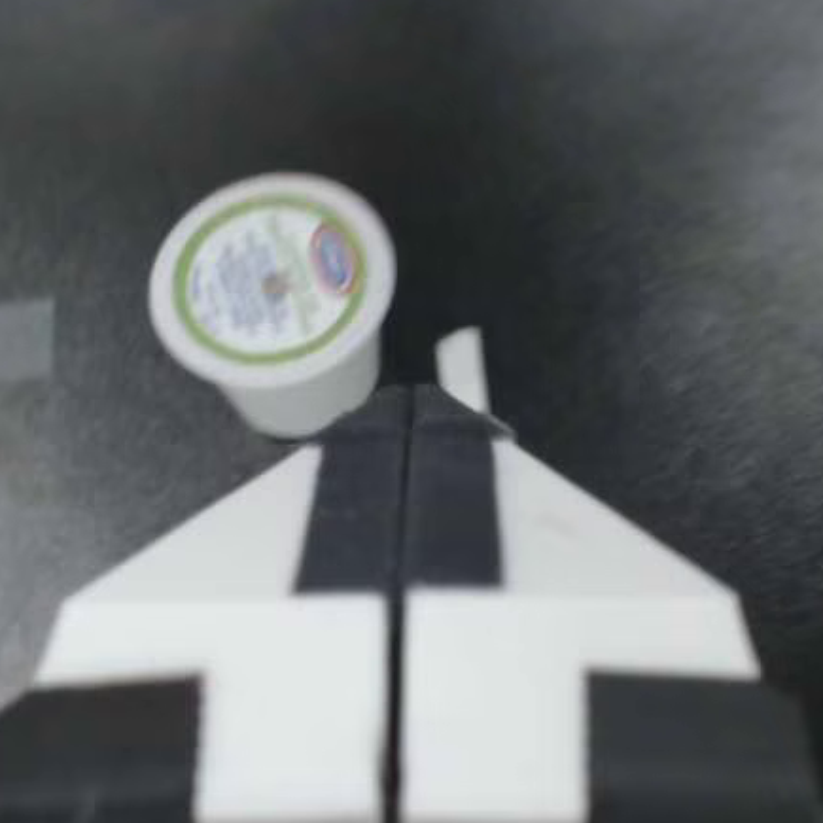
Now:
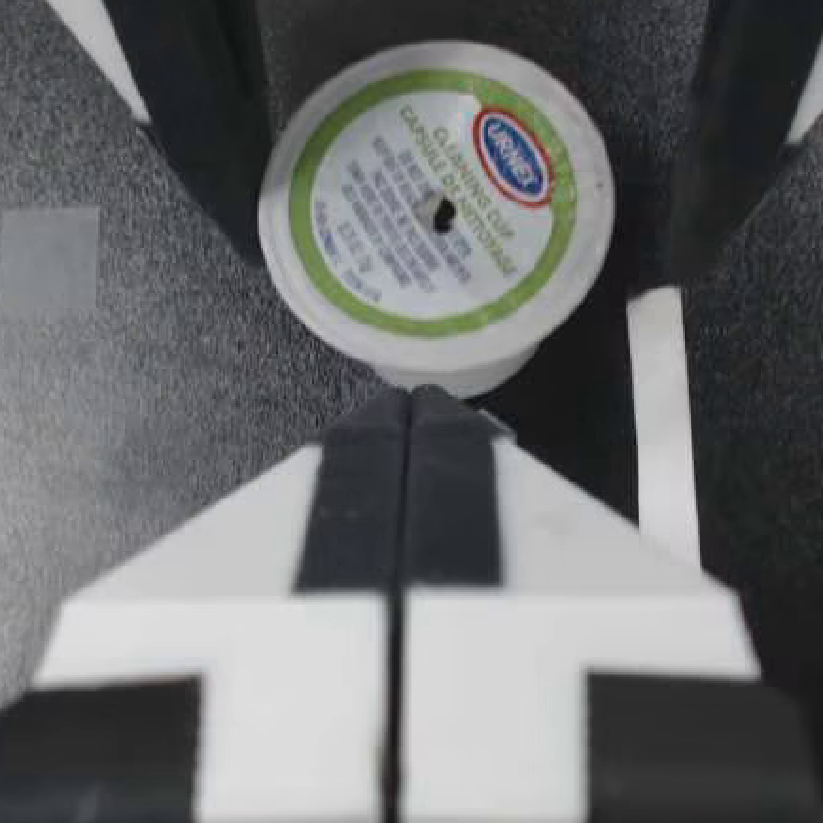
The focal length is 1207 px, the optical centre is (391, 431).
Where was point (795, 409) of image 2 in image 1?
[562, 411]
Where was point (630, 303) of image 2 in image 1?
[438, 344]
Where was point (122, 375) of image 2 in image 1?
[69, 417]
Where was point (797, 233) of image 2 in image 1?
[559, 290]
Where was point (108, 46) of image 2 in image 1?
moved
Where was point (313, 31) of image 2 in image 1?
[210, 172]
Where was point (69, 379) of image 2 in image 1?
[29, 422]
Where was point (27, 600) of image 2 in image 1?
out of view
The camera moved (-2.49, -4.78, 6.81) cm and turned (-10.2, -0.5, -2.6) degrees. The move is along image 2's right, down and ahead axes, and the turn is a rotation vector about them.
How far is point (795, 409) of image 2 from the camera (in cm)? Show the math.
Match in image 1: (562, 411)
Lens distortion: small
With the camera's turn undone = (562, 411) rotated by (10.2, 0.5, 2.6) degrees = (582, 201)
Shift in x = 582 - 795 = -213 px
Pixels from centre = 582 - 391 = 191 px
Depth = (focal length * move right - pixels from centre * move ahead) / shift = (1207 * (-2.49) - 191 * 6.81) / (-213) = (-3005.43 - 1300.71) / (-213) = -4306.14 / (-213) = 20.2 cm
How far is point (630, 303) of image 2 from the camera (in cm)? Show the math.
Match in image 1: (438, 344)
Lens distortion: small
With the camera's turn undone = (438, 344) rotated by (10.2, 0.5, 2.6) degrees = (459, 125)
Shift in y = 125 - 303 = -178 px
Pixels from centre = 125 - 431 = -306 px
Depth = (focal length * move down - pixels from centre * move ahead) / shift = (1207 * (-4.78) - (-306) * 6.81) / (-178) = (-5769.46 - (-2083.86)) / (-178) = -3685.6 / (-178) = 20.7 cm
